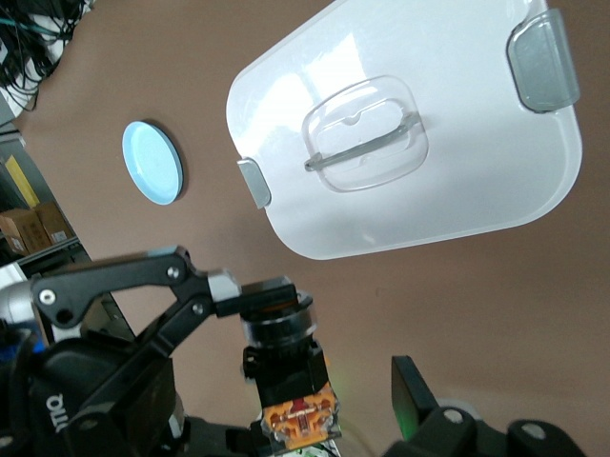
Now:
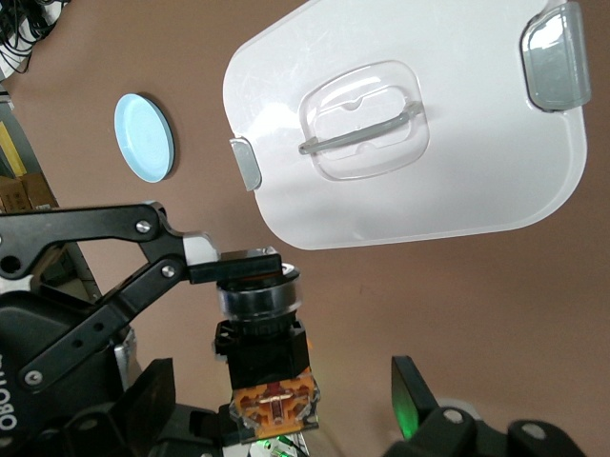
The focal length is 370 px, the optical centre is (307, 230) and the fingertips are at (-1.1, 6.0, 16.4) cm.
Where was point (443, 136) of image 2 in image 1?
[442, 143]
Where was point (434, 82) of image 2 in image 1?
[427, 93]
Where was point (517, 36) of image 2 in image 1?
[502, 45]
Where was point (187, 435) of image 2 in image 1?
[225, 451]
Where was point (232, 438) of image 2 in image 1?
[265, 451]
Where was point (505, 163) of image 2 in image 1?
[504, 164]
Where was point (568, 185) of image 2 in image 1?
[567, 180]
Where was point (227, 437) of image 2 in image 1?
[260, 450]
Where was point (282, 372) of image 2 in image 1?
[305, 389]
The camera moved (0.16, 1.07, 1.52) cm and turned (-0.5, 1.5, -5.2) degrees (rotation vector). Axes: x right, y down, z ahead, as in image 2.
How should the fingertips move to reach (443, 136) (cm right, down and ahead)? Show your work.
Same point in image 1: (442, 143)
Lens distortion: small
With the camera's turn undone = (442, 143) rotated by (0.5, -1.5, 5.2) degrees = (439, 153)
Disparity in y = 153 - 136 = 17 px
Pixels from centre = 153 - 230 = -77 px
Depth = (focal length * move down - pixels from centre * move ahead) / disparity = (370 * 1.07 - (-77) * 1.52) / 17 = (395.9 - (-117.04)) / 17 = 512.94 / 17 = 30.2 cm
Right of the camera = (x - centre x) * depth / focal length = (443 - 307) * 30.2 / 370 = 11.1 cm
Down from the camera = (y - centre y) * depth / focal length = (136 - 230) * 30.2 / 370 = -7.7 cm
From the fingertips = (right, down, depth) - fingertips = (11.1, -7.7, 30.2) - (-1.1, 6.0, 16.4) = (12.2, -13.7, 13.8) cm
If I closed now, would that point be between the fingertips? no
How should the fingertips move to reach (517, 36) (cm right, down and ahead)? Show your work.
Same point in image 1: (502, 45)
Lens distortion: small
With the camera's turn undone = (502, 45) rotated by (0.5, -1.5, 5.2) degrees = (506, 61)
Disparity in y = 61 - 36 = 25 px
Pixels from centre = 61 - 230 = -169 px
Depth = (focal length * move down - pixels from centre * move ahead) / disparity = (370 * 1.07 - (-169) * 1.52) / 25 = (395.9 - (-256.88)) / 25 = 652.78 / 25 = 26.1 cm
Right of the camera ≈ 15.0 cm
Down from the camera ≈ -13.8 cm
From the fingertips = (right, down, depth) - fingertips = (15.0, -13.8, 26.1) - (-1.1, 6.0, 16.4) = (16.1, -19.8, 9.7) cm
If I closed now, would that point be between the fingertips? no
